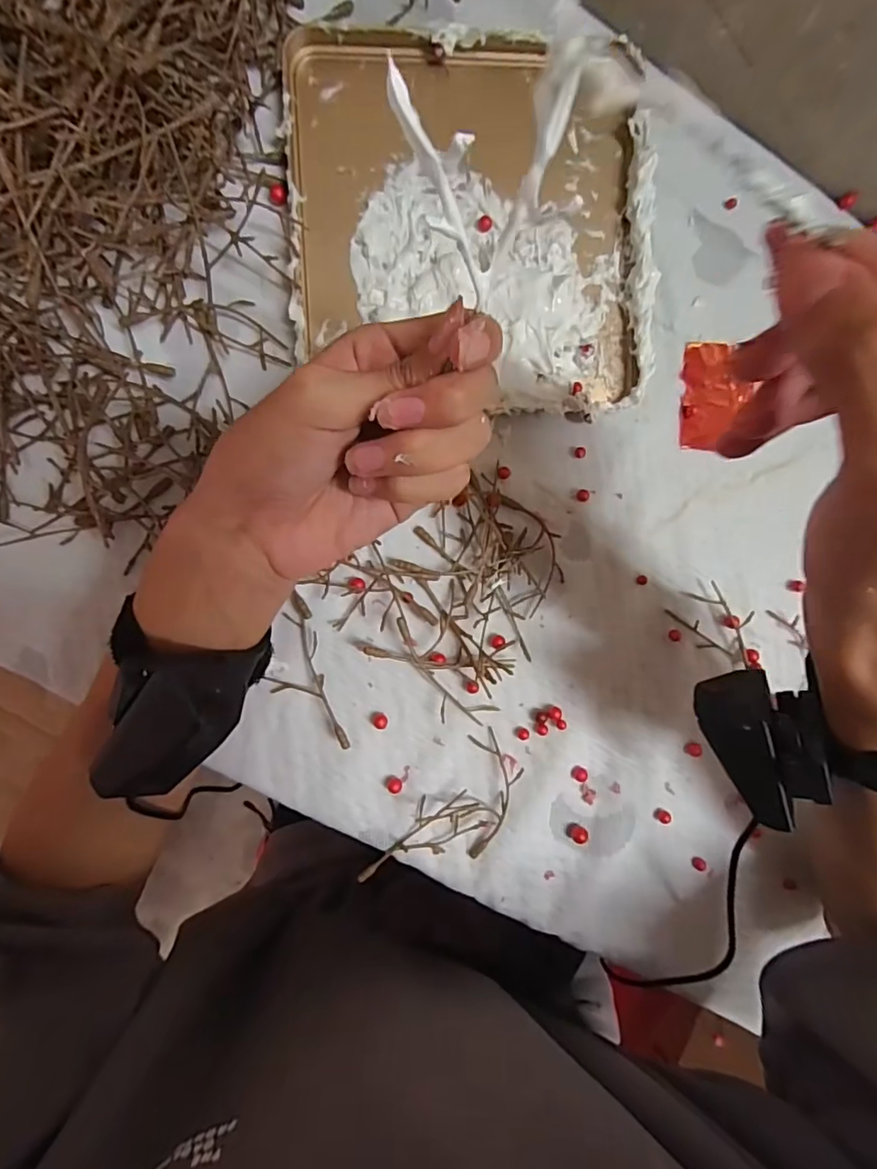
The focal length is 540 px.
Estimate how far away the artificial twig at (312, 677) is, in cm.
29.5
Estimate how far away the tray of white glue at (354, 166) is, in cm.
28.7
